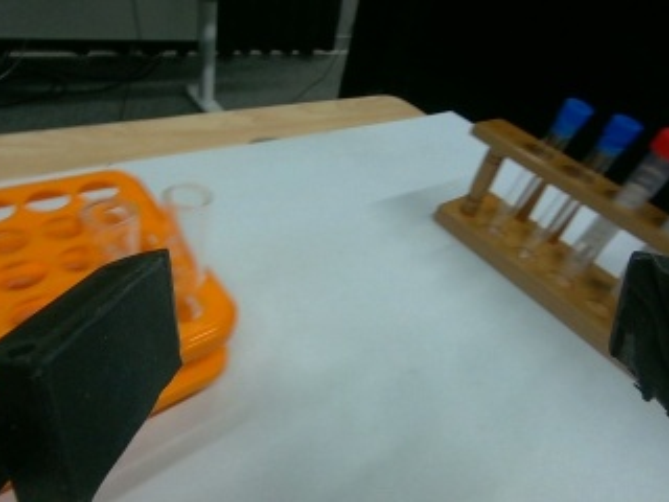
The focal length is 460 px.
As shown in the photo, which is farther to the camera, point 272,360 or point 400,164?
point 400,164

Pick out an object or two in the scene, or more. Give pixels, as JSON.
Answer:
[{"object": "clear uncapped tube", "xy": [185, 224]}]

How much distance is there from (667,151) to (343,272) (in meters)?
0.194

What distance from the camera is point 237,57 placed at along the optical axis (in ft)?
7.360

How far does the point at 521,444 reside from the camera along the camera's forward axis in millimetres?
224

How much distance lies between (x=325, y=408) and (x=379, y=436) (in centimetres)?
2.9

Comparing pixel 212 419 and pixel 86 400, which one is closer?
pixel 86 400

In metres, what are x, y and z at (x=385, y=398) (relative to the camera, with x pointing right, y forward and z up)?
(0.026, 0.229, -0.075)

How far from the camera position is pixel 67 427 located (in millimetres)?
61

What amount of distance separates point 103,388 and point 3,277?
0.149m

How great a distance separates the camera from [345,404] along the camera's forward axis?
0.222 m

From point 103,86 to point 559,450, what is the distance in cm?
193.9

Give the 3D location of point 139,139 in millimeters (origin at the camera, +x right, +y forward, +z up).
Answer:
(-171, 403, 98)

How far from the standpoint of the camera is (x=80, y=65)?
181.6cm

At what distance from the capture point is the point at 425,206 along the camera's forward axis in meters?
0.378

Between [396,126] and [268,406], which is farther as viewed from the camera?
[396,126]

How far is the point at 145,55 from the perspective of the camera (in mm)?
1981

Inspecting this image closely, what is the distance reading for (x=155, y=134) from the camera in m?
0.413
